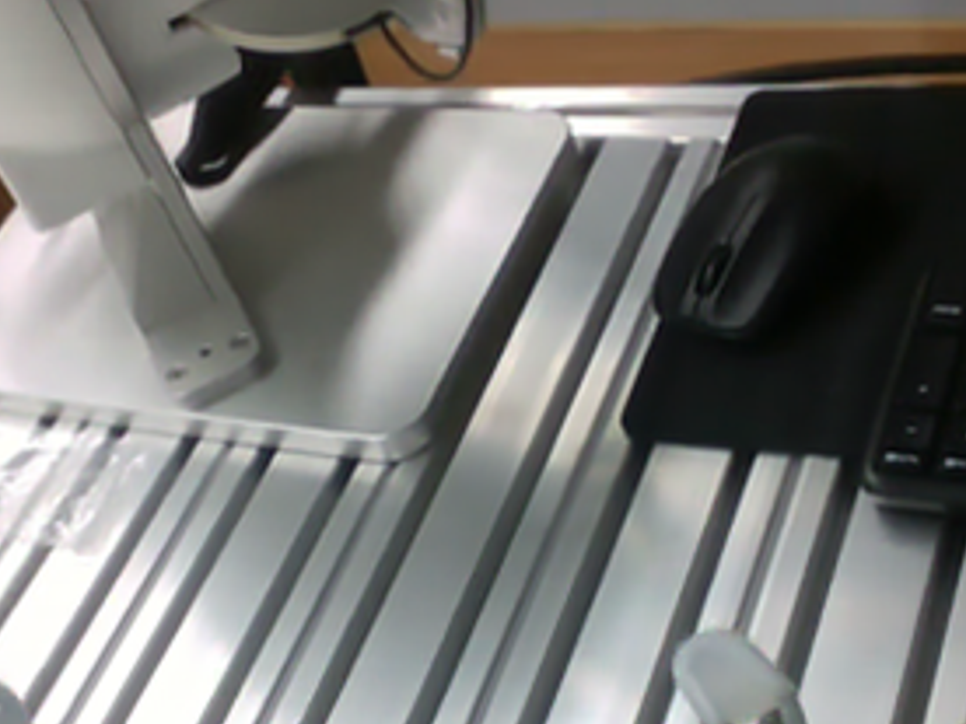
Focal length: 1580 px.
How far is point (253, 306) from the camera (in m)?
0.702
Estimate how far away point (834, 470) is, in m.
0.567
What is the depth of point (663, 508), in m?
0.578
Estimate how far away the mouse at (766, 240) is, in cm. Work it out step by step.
Actual span ≈ 9.5 cm
Endpoints: (694, 329), (842, 147)
Apparent span = √((842 − 694)² + (329 − 147)²) = 235 px
Distance from the camera = focal length × actual span ÷ apparent span = 1580 × 9.5 ÷ 235 = 63.9 cm
